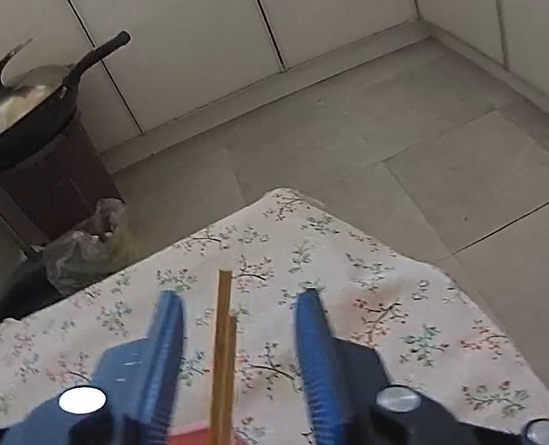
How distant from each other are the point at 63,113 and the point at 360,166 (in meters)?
0.617

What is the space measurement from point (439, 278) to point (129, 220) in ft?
2.837

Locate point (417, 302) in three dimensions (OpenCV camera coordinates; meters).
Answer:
(0.133, 0.075, 0.445)

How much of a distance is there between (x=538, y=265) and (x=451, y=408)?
17.83 inches

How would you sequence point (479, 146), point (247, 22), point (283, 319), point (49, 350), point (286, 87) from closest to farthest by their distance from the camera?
point (283, 319), point (49, 350), point (479, 146), point (247, 22), point (286, 87)

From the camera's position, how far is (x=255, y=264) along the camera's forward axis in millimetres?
535

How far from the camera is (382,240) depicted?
864mm

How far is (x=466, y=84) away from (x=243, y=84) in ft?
1.850

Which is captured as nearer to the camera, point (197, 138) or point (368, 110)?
point (368, 110)

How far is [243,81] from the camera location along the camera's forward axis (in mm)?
1239

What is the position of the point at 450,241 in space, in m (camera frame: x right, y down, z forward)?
(0.298, 0.034, 0.808)

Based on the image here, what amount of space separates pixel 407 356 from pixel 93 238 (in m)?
0.614

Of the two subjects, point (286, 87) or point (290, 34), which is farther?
point (286, 87)

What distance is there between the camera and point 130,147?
1267mm

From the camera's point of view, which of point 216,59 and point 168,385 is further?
point 216,59

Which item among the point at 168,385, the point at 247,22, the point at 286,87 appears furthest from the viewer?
the point at 286,87

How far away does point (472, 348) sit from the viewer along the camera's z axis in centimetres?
38.9

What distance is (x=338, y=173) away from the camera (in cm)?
103.0

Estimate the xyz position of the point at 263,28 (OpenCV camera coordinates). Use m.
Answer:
(-0.024, -0.475, 1.157)

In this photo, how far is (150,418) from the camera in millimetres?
79

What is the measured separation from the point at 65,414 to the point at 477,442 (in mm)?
73

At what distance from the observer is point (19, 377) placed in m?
0.513

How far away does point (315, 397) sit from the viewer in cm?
9.1
